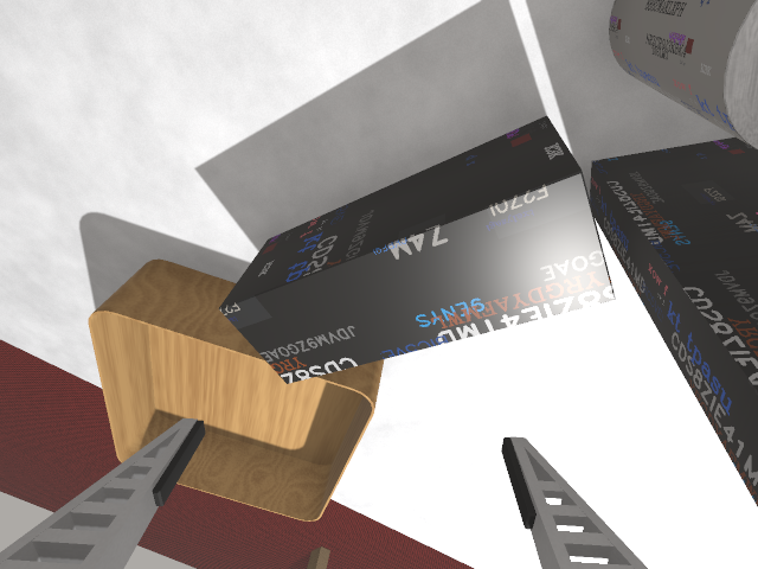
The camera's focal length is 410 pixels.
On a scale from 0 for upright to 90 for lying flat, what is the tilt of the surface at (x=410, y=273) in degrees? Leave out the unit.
90
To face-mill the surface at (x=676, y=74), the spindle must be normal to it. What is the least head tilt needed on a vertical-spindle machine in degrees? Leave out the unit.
90
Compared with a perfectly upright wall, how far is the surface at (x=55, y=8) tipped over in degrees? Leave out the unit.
90
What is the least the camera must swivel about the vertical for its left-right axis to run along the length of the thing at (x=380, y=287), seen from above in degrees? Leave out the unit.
28
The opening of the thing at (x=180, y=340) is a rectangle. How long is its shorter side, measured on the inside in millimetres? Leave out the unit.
222
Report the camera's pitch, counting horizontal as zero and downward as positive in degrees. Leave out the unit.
52
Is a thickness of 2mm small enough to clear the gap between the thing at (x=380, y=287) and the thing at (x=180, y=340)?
Yes
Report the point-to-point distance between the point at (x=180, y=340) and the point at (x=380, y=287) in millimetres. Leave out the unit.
275
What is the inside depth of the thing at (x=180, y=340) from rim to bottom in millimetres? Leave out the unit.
66
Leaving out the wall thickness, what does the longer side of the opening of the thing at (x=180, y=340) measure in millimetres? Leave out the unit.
248
